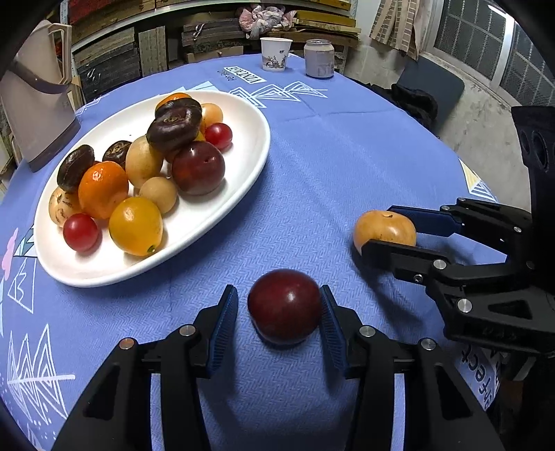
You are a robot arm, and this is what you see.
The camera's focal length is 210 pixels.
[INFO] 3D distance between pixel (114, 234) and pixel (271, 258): 4.1 in.
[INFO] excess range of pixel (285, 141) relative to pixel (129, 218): 4.4 in.
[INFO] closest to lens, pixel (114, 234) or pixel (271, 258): Pixel (114, 234).
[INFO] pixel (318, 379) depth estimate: 4.0 in.
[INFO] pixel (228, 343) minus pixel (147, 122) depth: -4.1 in.
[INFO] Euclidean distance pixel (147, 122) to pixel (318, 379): 12.8 in.
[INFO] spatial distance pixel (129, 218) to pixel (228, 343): 3.7 in.
